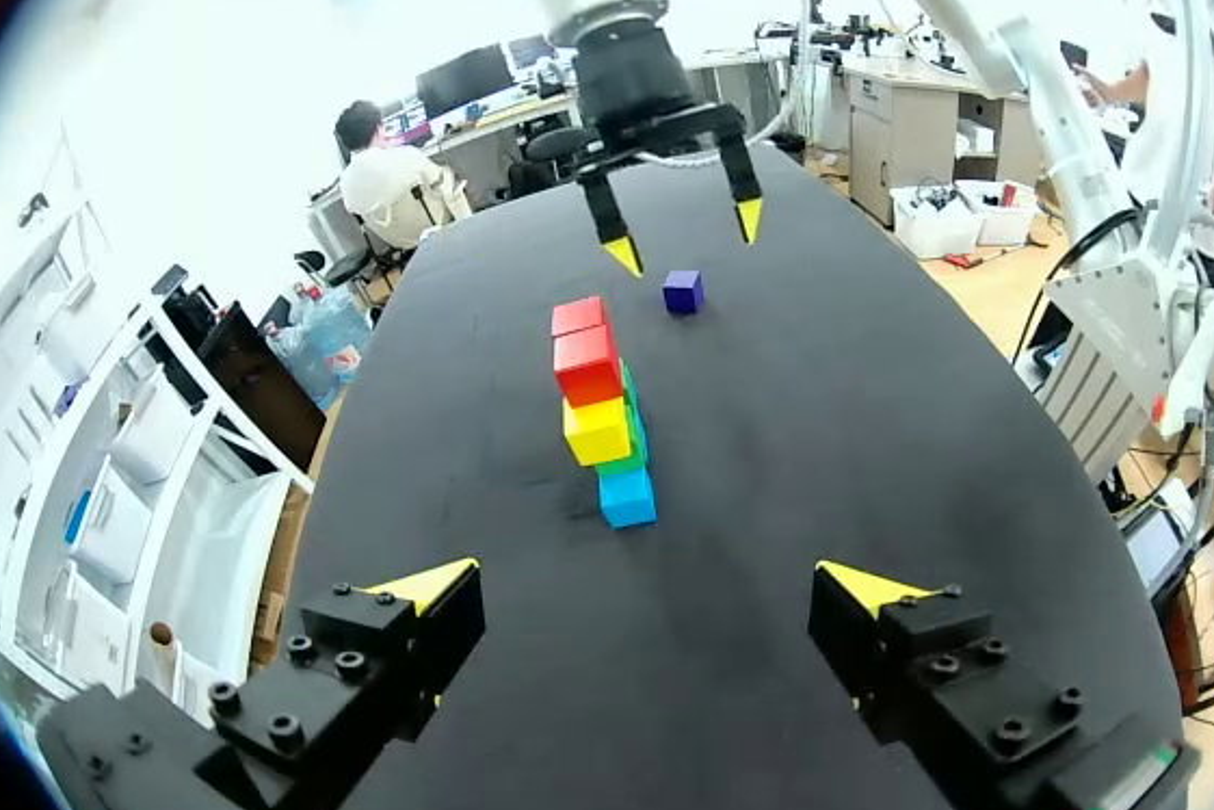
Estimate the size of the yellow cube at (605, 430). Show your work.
Real size ~ 3.4 cm
Opposite edges: (566, 434), (628, 429)
Apparent size = sqrt((628 - 566)**2 + (434 - 429)**2) = 62 px
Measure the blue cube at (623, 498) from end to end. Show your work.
Real size ~ 3.4 cm
Opposite edges: (600, 503), (653, 494)
Apparent size = sqrt((653 - 600)**2 + (503 - 494)**2) = 54 px
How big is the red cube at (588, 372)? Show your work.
Real size ~ 3.9 cm
Opposite edges: (577, 333), (597, 402)
Apparent size = sqrt((597 - 577)**2 + (402 - 333)**2) = 72 px
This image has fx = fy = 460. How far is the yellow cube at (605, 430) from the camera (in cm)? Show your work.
Depth = focal length * real size / apparent size = 460 * 3.4 / 62 = 25.2 cm
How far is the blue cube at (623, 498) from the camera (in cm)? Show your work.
Depth = focal length * real size / apparent size = 460 * 3.4 / 54 = 29.0 cm
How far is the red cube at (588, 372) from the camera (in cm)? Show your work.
Depth = focal length * real size / apparent size = 460 * 3.9 / 72 = 24.9 cm
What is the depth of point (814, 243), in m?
0.483
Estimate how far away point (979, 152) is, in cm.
155.6
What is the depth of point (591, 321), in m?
0.257
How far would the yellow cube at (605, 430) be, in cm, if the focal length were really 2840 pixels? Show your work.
Depth = focal length * real size / apparent size = 2840 * 3.4 / 62 = 155.7 cm
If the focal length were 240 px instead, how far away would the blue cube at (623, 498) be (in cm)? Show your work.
Depth = focal length * real size / apparent size = 240 * 3.4 / 54 = 15.1 cm
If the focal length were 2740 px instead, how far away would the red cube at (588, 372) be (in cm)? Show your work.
Depth = focal length * real size / apparent size = 2740 * 3.9 / 72 = 148.4 cm
